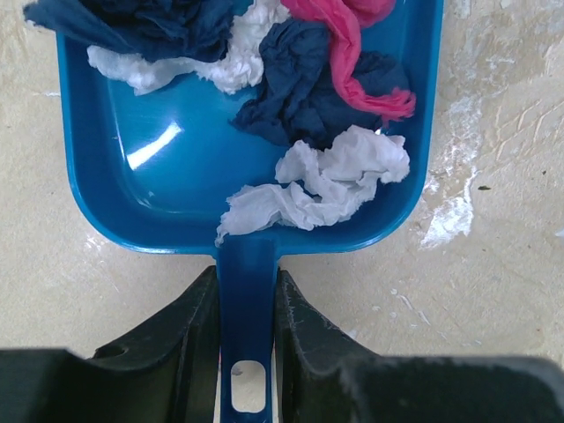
Depth comparison of the surface at (x=515, y=351) and the surface at (x=392, y=208): the farther is the surface at (x=515, y=351).
Depth comparison of the surface at (x=449, y=384) and the surface at (x=90, y=258): the farther is the surface at (x=90, y=258).
Depth comparison of the surface at (x=471, y=256) and the surface at (x=410, y=85): the farther is the surface at (x=471, y=256).
The surface at (x=471, y=256) and the surface at (x=90, y=258) are 6 inches apart.
The vector from the surface at (x=255, y=141) to the surface at (x=392, y=208) has a length of 2 inches.
